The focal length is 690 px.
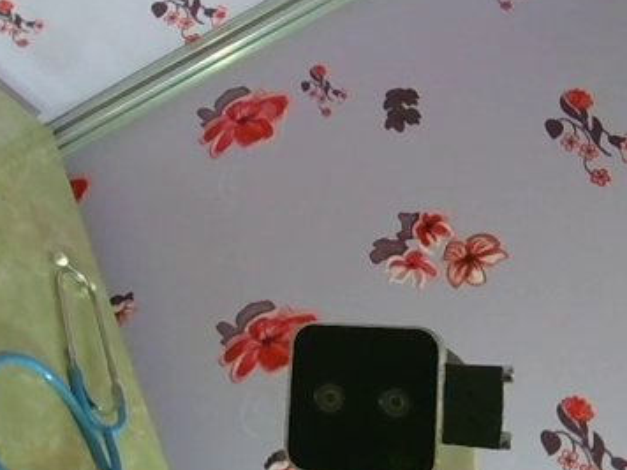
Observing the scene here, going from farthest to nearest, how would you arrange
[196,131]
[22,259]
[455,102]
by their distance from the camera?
1. [196,131]
2. [455,102]
3. [22,259]

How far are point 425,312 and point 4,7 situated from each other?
0.546 m

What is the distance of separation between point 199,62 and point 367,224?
30.1cm

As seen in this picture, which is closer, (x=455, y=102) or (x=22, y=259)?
(x=22, y=259)

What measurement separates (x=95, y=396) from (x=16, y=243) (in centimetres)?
15.6

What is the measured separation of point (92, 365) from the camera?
0.638 m

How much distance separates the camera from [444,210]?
0.787 metres

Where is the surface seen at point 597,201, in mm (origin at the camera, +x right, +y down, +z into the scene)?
(306, -35, 758)

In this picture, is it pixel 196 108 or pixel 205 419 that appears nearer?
pixel 205 419

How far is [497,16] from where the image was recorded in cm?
84.4

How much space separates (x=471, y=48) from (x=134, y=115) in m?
0.428

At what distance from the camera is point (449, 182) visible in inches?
31.31

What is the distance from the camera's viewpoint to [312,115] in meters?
0.853

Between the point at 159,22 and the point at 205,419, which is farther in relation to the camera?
the point at 159,22

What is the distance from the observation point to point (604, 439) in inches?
27.07

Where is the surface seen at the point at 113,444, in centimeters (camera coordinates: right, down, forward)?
(-16.9, 17.7, 57.0)

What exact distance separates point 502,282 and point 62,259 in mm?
457

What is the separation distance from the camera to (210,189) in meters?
0.852

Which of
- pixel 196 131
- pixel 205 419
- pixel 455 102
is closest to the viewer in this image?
pixel 205 419

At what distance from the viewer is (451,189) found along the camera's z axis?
793 millimetres

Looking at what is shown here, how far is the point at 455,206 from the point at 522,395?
21.7cm

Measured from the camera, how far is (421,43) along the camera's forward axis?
853 mm

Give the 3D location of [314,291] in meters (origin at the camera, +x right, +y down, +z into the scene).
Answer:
(0.001, 0.065, 0.788)
